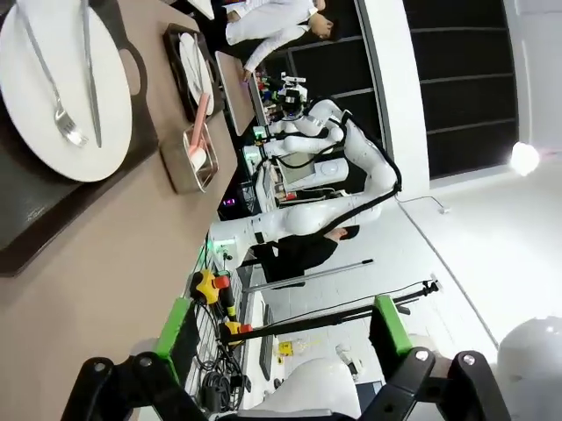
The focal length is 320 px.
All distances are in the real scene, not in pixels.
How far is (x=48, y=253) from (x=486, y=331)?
3.309 metres

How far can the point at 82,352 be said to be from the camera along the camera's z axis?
10.18 inches

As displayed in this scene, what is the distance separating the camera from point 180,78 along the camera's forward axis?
0.700 meters

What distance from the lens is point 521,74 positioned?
3.822 m

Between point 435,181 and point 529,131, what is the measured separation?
2.009m

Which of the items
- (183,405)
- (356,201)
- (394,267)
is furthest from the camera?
(394,267)

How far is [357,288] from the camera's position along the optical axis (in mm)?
3683

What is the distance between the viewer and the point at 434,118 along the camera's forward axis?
4.450 m

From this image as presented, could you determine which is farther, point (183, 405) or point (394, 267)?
point (394, 267)

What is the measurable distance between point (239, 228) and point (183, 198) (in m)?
0.523

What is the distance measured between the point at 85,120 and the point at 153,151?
14.8cm

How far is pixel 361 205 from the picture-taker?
3.649ft

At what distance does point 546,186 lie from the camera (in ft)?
12.578

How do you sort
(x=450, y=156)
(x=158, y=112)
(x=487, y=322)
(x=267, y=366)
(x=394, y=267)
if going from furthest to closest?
(x=450, y=156)
(x=394, y=267)
(x=487, y=322)
(x=267, y=366)
(x=158, y=112)

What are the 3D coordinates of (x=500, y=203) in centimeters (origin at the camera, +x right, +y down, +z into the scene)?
(327.2, -18.5, 397.3)

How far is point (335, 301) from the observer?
3.613 m

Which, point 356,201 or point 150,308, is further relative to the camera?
point 356,201

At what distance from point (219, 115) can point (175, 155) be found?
1.997 feet

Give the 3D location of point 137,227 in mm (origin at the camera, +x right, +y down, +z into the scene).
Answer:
(-209, 18, 435)

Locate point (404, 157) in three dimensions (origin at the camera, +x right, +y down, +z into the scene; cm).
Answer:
(193.8, -90.7, 468.1)

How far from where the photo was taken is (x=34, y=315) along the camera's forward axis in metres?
0.214

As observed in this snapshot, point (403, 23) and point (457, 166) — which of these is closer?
point (403, 23)

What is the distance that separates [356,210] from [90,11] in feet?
3.223
